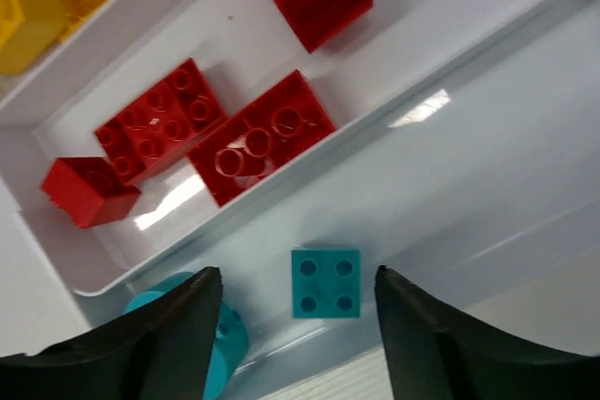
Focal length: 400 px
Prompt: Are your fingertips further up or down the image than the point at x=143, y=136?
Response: down

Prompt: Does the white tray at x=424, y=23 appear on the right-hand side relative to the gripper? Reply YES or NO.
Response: YES

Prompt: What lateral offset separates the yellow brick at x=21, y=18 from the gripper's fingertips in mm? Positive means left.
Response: 117

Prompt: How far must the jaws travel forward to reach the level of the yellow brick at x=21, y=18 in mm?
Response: 91

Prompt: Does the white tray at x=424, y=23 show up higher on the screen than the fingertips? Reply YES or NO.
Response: YES

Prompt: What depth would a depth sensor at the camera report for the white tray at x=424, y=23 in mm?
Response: 171

